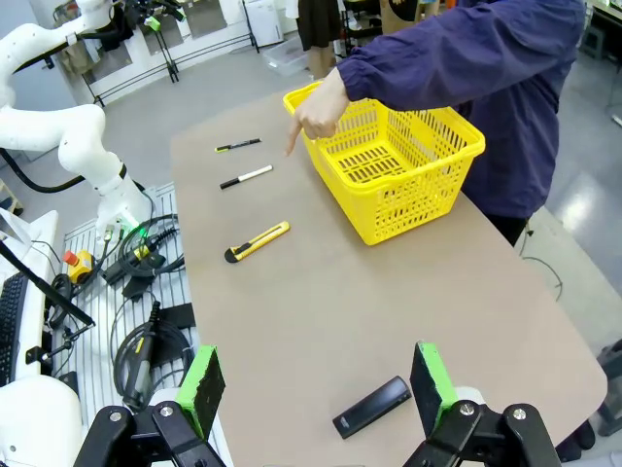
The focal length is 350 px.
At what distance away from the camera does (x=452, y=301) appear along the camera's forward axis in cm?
55.8

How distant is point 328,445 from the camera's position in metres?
0.451

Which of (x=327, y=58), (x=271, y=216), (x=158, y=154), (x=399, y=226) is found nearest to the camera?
(x=399, y=226)

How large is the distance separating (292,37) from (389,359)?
4279mm

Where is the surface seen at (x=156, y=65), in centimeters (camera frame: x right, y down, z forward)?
(-188.2, -216.7, 365.1)

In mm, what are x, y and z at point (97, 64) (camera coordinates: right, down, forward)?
(-2563, -2140, 3301)

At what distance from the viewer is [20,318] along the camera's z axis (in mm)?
784

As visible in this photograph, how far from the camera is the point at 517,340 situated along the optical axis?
19.31 inches

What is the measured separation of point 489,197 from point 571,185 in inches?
67.62

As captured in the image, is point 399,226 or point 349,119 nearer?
point 399,226

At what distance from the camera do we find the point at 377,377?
0.504m

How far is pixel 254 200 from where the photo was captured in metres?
0.790

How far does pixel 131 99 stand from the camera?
3634 mm

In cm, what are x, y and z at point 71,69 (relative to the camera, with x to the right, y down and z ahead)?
(-272.6, -197.2, 299.7)

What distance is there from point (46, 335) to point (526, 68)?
1.283 metres

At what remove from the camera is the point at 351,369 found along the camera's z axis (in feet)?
1.704

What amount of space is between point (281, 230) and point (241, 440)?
1.330 feet

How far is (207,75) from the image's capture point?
11.649ft

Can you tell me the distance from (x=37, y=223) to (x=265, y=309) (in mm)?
1052

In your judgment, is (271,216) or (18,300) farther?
(18,300)

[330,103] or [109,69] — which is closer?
[330,103]

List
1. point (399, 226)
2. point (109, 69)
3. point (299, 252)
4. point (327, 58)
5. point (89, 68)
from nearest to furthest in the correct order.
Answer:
point (399, 226) → point (299, 252) → point (327, 58) → point (89, 68) → point (109, 69)

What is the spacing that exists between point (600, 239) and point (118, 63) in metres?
4.918
